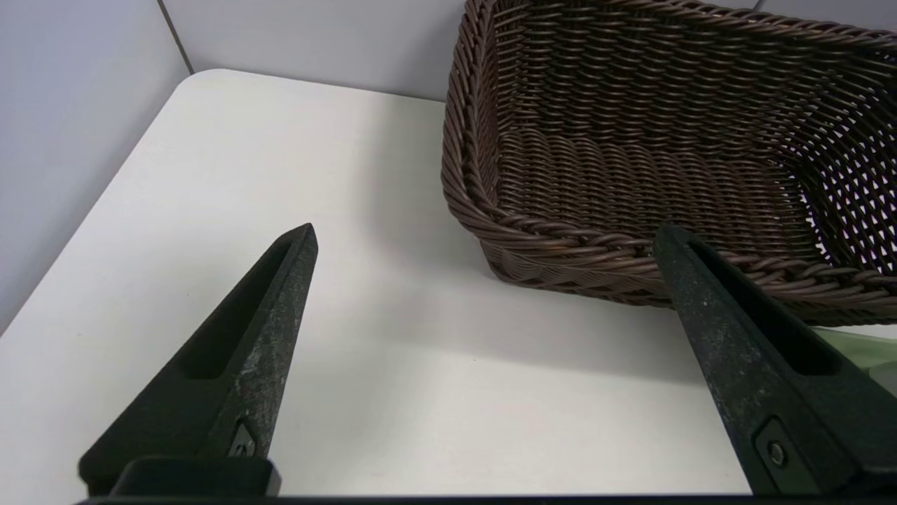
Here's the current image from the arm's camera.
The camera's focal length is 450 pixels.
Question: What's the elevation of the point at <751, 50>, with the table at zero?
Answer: 0.09 m

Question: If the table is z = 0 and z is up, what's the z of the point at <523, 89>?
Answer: 0.04 m

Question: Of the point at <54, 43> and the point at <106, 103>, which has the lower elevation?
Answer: the point at <106, 103>

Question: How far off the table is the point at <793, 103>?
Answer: 0.06 m

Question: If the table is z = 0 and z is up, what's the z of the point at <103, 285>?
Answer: 0.00 m

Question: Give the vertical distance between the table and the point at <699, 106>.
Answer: 0.05 m

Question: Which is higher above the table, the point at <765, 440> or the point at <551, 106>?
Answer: the point at <765, 440>

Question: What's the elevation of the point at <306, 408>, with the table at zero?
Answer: 0.00 m

